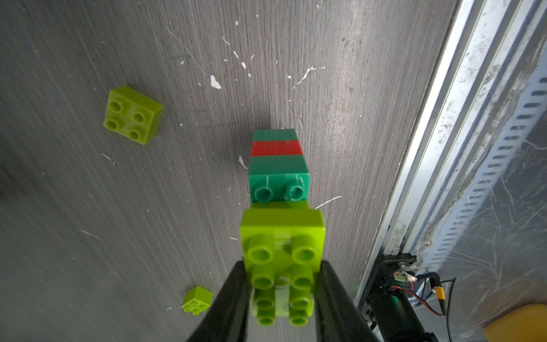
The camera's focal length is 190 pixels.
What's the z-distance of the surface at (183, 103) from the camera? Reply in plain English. The surface at (183, 103) lies at roughly 16.6 centimeters from the camera.
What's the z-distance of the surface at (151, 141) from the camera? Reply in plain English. The surface at (151, 141) lies at roughly 18.1 centimeters from the camera.
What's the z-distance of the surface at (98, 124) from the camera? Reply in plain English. The surface at (98, 124) lies at roughly 17.1 centimeters from the camera.
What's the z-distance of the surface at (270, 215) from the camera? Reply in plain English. The surface at (270, 215) lies at roughly 7.7 centimeters from the camera.
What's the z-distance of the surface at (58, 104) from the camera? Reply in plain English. The surface at (58, 104) lies at roughly 16.0 centimeters from the camera.
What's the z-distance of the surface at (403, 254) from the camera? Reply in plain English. The surface at (403, 254) lies at roughly 29.3 centimeters from the camera.
